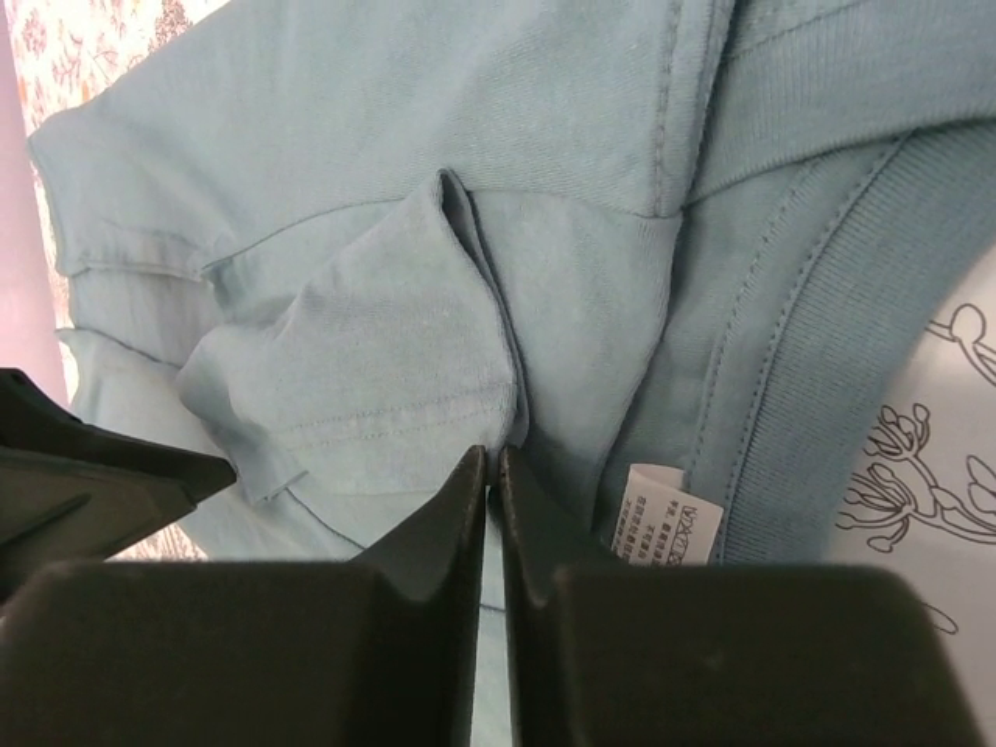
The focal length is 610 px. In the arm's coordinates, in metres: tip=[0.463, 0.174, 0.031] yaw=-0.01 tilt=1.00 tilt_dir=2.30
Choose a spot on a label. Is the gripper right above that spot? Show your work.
Label: pixel (665, 528)
Where the gripper would land: (535, 446)
Error right in the picture ≈ 0.044 m
Error up in the picture ≈ -0.005 m
Picture right, in the arm's axes = (cos(yaw), sin(yaw)) = (cos(-0.01), sin(-0.01)) = (1.000, -0.010)
Picture up, in the arm's axes = (-sin(yaw), cos(yaw)) = (0.010, 1.000)
Move = error right * picture right + error up * picture up = 0.044 * (1.000, -0.010) + (-0.005) * (0.010, 1.000) = (0.044, -0.005) m
Target = tip + move = (0.463, 0.174) + (0.044, -0.005) = (0.507, 0.169) m
Distance to move = sqrt(0.044^2 + (-0.005)^2) = 0.044 m
Lined up (within 0.02 m)? 0.044 >= 0.02, so no
